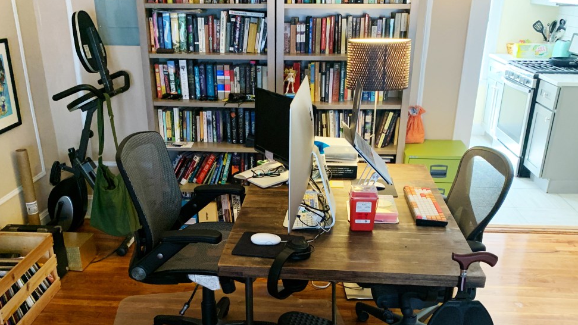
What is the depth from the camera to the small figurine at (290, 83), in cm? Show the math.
Opposite edges: (290, 68), (289, 94)
Real span across the line of sight ≈ 17.5 cm
Apparent span = √((290 − 289)² + (94 − 68)²) = 26 px
Focal length ≈ 530 px
Distance = focal length × real span ÷ apparent span = 530 × 17.5 ÷ 26 = 356.7 cm
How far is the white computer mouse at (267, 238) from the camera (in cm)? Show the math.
Opposite edges: (250, 238), (281, 238)
Real span across the line of sight ≈ 11.6 cm
Apparent span = 281 − 250 = 31 px
Distance = focal length × real span ÷ apparent span = 530 × 11.6 ÷ 31 = 198.3 cm
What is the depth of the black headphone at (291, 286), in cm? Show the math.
Opposite edges: (292, 237), (285, 298)
Real span across the line of sight ≈ 21.9 cm
Apparent span = √((292 − 285)² + (298 − 237)²) = 61 px
Distance = focal length × real span ÷ apparent span = 530 × 21.9 ÷ 61 = 190.3 cm
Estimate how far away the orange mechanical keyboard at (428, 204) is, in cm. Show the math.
Opposite edges: (404, 186), (446, 225)
Real span across the line of sight ≈ 24.8 cm
Apparent span = √((446 − 404)² + (225 − 186)²) = 57 px
Distance = focal length × real span ÷ apparent span = 530 × 24.8 ÷ 57 = 230.6 cm
